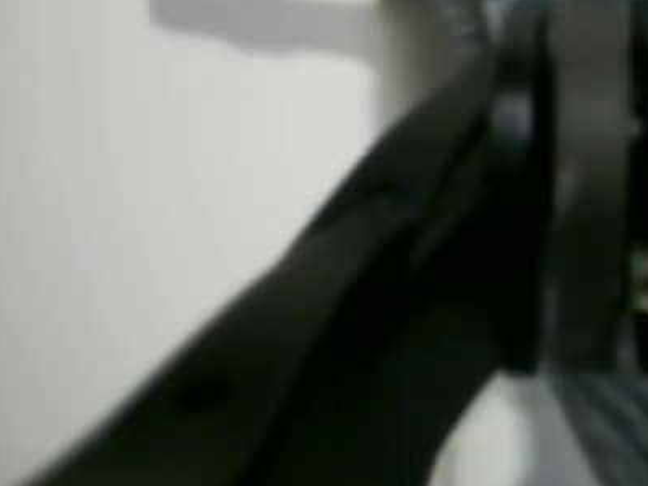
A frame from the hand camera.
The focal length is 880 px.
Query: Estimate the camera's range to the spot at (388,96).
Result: It's about 7.3in away.
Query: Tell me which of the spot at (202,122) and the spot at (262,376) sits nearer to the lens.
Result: The spot at (262,376) is closest.
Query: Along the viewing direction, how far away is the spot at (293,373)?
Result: Roughly 2.7in from the viewpoint.
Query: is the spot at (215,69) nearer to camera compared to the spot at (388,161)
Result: no
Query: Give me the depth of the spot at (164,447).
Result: Roughly 2.6in.
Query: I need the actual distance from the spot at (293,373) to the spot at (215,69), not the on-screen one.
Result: approx 5.8in
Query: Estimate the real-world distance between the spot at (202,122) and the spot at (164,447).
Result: That's roughly 6.2in.
